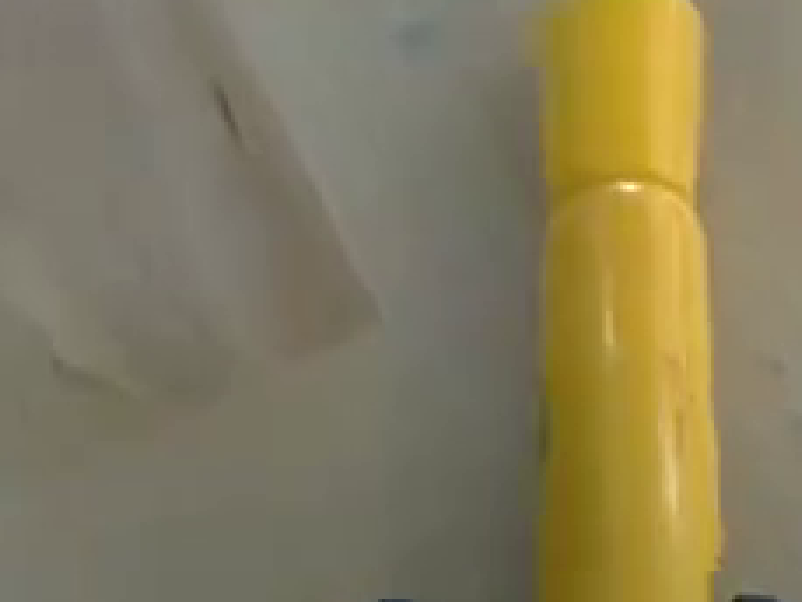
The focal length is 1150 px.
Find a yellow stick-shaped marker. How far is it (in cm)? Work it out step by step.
Position in the image: (621, 442)
Edge pixels: (537, 537), (719, 537)
Size in pixels = 719 − 537 = 182 px
Physical size ≈ 1.6 cm
Depth = focal length × physical size ÷ size in pixels = 1150 × 1.6 ÷ 182 = 10.1 cm
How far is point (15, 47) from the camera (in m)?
0.131
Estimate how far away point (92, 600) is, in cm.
11.1
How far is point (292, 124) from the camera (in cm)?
12.7
